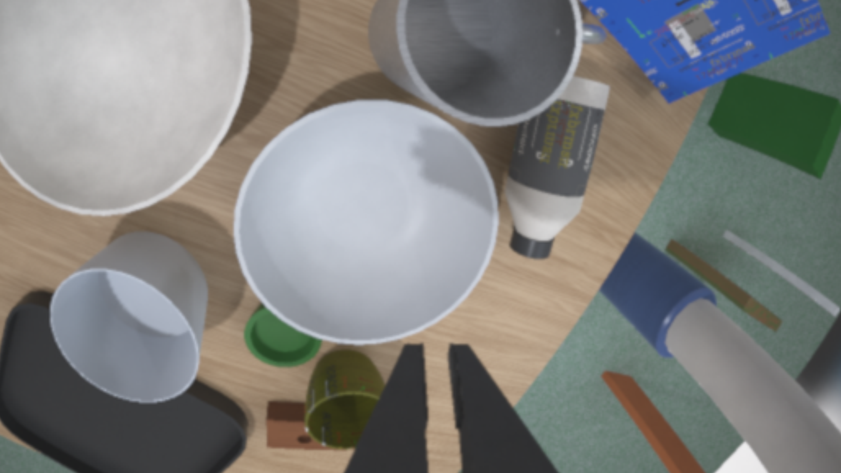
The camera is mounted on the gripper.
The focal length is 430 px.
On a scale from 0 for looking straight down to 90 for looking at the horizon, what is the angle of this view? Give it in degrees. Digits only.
28
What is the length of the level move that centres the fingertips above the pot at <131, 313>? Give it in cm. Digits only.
18.0
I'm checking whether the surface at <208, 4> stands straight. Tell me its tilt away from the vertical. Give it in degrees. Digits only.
50
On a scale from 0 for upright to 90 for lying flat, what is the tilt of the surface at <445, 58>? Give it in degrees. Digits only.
90
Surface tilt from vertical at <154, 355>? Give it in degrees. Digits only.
7
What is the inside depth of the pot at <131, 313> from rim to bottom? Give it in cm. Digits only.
6.3
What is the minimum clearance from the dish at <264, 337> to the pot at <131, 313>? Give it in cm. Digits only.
3.0
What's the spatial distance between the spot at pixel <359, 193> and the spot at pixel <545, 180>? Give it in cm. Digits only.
11.8
